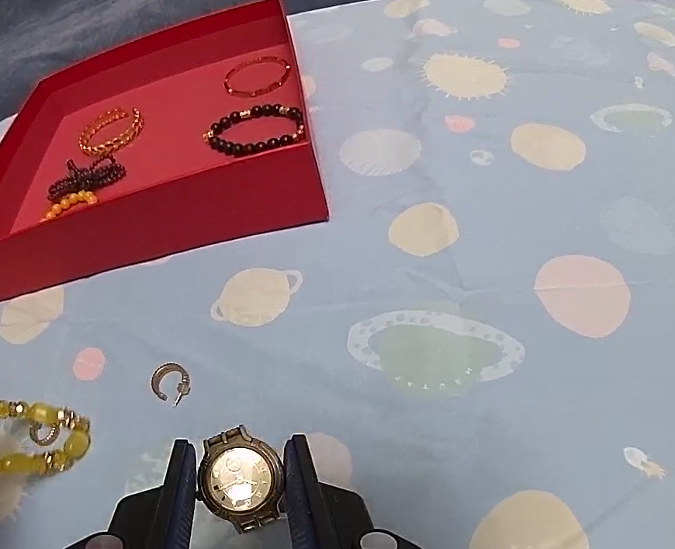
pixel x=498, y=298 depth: 205mm.
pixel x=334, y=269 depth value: 228mm.
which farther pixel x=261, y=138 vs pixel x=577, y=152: Pixel x=261, y=138.
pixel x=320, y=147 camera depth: 290mm.
